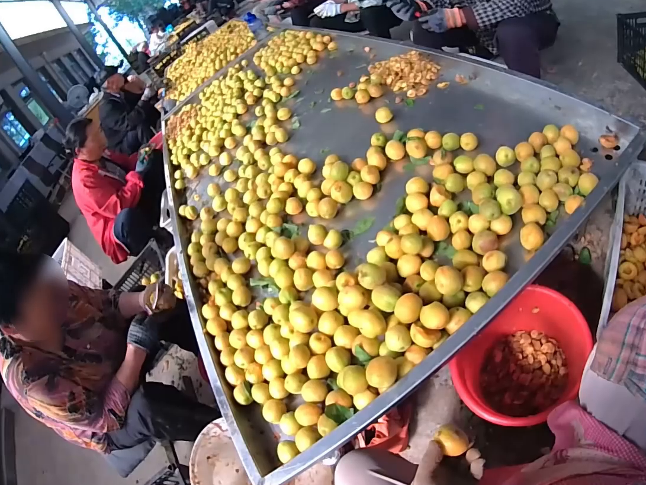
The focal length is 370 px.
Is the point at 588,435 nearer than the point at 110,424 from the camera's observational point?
Yes

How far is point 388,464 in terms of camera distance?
52.7 centimetres

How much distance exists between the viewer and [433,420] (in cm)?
84.3

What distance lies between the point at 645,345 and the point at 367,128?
0.966 metres

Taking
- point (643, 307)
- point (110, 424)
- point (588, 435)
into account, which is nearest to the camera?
point (643, 307)

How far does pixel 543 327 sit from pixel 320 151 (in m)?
0.799

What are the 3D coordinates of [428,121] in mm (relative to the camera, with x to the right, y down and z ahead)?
(275, -323, 905)

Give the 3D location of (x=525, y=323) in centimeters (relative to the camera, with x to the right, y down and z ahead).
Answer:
(50.5, 21.4, 80.4)

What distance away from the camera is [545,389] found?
2.263ft

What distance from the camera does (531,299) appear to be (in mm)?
704

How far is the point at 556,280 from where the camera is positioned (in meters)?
0.937

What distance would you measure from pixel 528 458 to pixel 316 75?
1582 mm

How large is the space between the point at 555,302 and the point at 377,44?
3.874 feet

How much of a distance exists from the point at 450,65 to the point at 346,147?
1.453ft

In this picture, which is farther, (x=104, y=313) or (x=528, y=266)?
(x=104, y=313)

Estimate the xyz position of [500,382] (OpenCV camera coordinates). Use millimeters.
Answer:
(425, 355, 778)

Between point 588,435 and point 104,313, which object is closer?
point 588,435

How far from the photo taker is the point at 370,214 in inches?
33.62

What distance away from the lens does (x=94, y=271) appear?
1.586 meters

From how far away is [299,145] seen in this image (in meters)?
1.149

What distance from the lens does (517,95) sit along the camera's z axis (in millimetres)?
795

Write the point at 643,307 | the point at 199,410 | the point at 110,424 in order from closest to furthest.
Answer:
the point at 643,307 → the point at 110,424 → the point at 199,410

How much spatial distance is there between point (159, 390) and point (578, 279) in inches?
48.26
